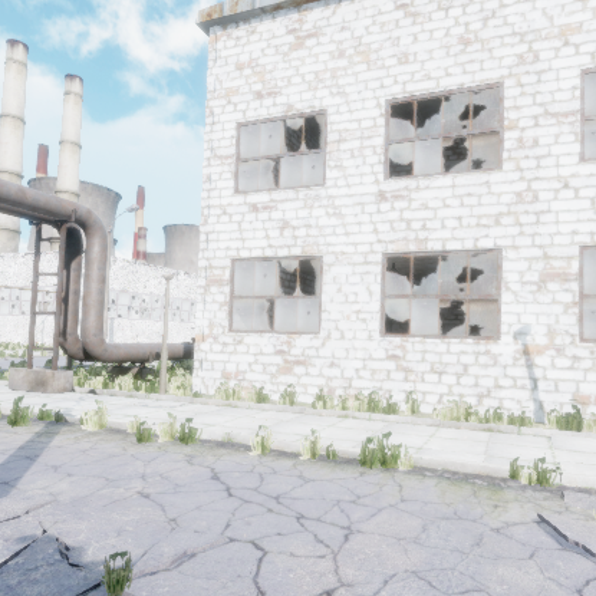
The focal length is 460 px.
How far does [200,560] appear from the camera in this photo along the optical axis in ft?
11.8

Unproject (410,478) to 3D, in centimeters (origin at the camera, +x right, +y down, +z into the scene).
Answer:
(143, 229, 562)

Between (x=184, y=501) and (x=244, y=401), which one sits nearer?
(x=184, y=501)

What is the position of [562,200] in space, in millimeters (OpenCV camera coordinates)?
(5911, -2175, 9731)

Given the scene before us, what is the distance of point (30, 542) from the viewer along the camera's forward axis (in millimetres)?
3778

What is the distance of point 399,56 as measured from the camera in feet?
38.6

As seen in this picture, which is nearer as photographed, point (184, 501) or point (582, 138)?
point (184, 501)

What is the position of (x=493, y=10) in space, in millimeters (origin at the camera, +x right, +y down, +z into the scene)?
(4724, -6889, 10797)

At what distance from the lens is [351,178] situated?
39.6 ft

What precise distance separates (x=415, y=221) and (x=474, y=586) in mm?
9131

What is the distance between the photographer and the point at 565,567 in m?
3.35

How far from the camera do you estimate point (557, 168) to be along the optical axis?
32.3ft

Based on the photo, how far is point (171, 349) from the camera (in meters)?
17.2

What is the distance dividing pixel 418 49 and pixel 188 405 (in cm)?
1054

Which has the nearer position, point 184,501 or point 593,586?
point 593,586

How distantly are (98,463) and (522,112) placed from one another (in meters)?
10.9

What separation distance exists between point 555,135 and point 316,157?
12.4 m

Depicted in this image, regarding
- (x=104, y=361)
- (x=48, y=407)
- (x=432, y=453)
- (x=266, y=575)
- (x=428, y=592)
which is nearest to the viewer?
(x=428, y=592)

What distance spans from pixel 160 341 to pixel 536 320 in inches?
1604

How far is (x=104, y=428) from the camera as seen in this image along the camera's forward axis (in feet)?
28.1

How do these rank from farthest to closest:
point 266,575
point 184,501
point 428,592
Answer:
point 184,501
point 266,575
point 428,592

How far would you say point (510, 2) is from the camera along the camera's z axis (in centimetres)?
1064

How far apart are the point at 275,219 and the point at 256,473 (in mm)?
8365
